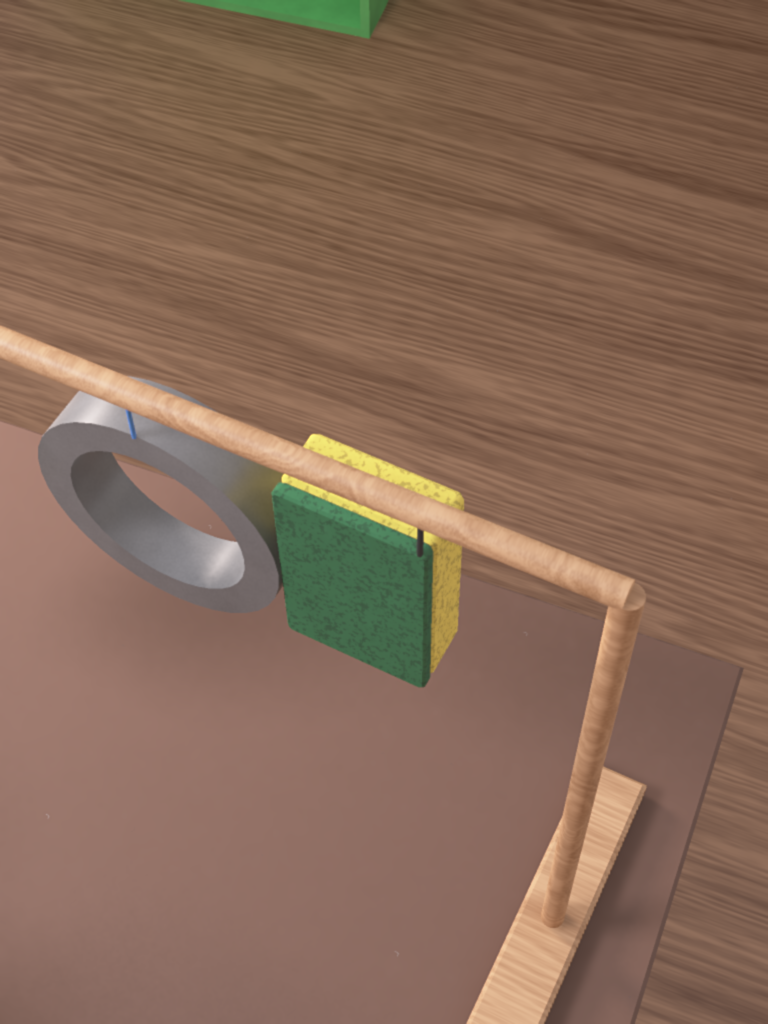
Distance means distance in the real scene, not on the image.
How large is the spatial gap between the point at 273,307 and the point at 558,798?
4.378 ft

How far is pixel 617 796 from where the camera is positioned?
2.399ft

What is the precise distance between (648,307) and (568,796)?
147.7 cm

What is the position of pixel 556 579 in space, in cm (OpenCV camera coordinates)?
(5.3, 2.1, 47.2)

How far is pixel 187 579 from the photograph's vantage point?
1.997ft

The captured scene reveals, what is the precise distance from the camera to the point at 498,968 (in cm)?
68.5

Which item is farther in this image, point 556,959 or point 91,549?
point 91,549

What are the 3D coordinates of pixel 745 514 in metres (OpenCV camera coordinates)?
(0.422, 0.003, 1.808)

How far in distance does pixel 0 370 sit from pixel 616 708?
154.1cm

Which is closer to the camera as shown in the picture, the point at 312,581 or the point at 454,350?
the point at 312,581

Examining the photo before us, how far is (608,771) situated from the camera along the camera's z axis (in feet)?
2.423

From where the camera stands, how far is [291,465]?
495mm

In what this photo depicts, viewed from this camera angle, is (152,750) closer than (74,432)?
No

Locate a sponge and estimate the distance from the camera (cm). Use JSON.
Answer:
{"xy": [367, 571], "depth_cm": 53.2}

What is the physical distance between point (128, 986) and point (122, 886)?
4.7cm

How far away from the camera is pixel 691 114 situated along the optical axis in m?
2.199

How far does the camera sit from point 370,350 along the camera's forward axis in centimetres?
195.4

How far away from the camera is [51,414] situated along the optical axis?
74.75 inches
